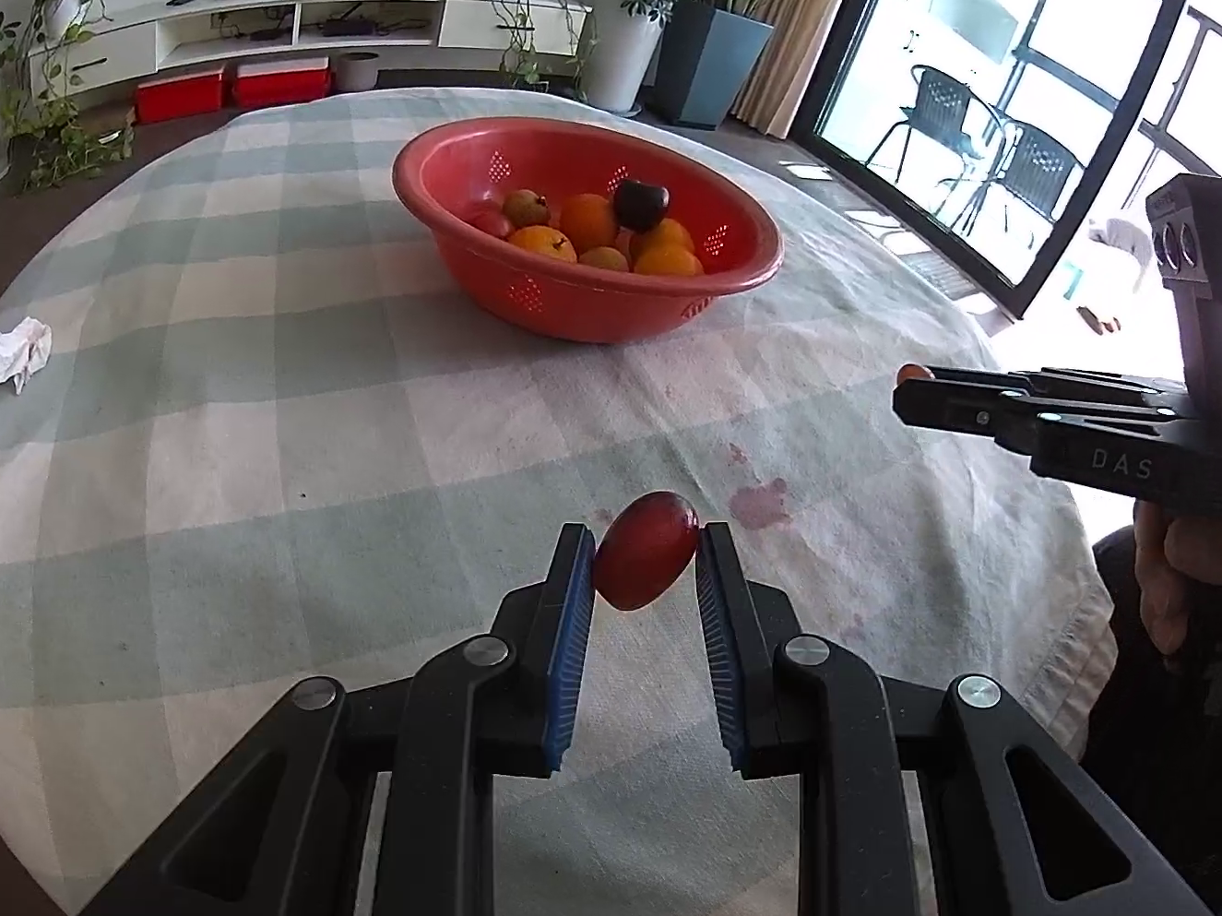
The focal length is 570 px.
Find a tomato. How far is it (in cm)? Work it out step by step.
Pixel: (648, 549)
Endpoints: (604, 597), (687, 502)
Apparent size = sqrt((687 - 604)^2 + (597 - 502)^2) = 126 px
True size ≈ 2.7 cm
Depth = focal length * true size / apparent size = 570 * 2.7 / 126 = 12.2 cm
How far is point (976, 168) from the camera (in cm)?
210.9
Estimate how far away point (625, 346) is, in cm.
27.3
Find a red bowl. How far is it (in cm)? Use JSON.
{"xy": [458, 170], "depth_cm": 28.6}
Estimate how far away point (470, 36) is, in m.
1.59
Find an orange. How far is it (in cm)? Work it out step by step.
Pixel: (546, 237)
Endpoints: (514, 231), (574, 249)
Apparent size = sqrt((574 - 514)^2 + (249 - 231)^2) = 63 px
True size ≈ 3.0 cm
Depth = focal length * true size / apparent size = 570 * 3.0 / 63 = 27.1 cm
